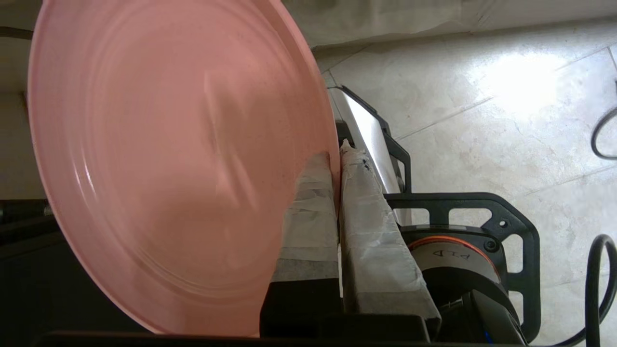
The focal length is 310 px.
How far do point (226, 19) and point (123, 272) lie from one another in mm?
160

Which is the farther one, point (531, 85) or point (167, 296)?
point (531, 85)

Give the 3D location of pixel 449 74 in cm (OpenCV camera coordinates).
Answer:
(43.5, -31.1, 96.4)

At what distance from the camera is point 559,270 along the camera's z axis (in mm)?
994

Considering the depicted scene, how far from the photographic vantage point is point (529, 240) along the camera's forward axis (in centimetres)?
27.3

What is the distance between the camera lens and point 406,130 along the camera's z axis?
3.429 feet

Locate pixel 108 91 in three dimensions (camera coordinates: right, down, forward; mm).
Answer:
(-118, -48, 181)

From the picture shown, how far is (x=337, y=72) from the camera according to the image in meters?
1.075

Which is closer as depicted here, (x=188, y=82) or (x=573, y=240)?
(x=188, y=82)

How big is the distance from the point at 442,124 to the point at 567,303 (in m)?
0.718

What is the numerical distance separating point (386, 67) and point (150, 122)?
95.8 centimetres

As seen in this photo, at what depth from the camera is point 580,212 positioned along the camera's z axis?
935 mm

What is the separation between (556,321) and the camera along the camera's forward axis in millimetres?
1033

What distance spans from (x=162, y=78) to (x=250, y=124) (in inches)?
2.32

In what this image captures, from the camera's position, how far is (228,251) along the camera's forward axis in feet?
0.617

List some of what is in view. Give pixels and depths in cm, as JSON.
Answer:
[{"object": "pink plate", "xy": [163, 159], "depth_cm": 19.2}]

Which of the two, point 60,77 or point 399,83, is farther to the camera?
point 399,83

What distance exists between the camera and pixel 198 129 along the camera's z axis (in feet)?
0.602
